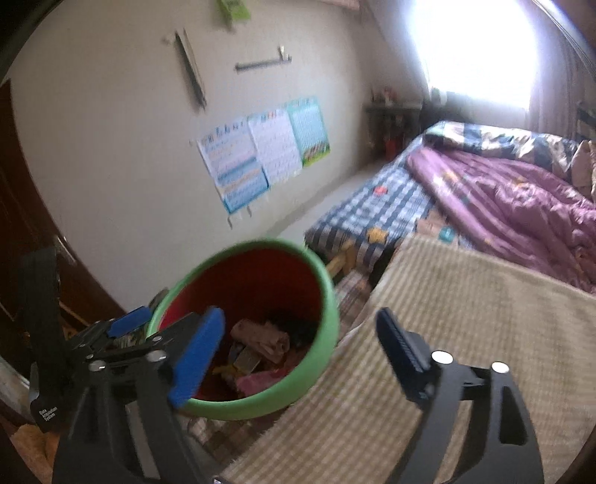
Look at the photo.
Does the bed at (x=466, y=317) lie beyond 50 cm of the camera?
no

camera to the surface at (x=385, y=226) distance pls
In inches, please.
34.4 in

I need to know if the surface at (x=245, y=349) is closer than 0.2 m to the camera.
no

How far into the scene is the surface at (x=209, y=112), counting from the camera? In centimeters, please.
115.5 cm

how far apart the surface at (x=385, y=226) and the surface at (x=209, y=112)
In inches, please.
47.7 in

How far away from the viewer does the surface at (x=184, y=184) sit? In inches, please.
48.2 in

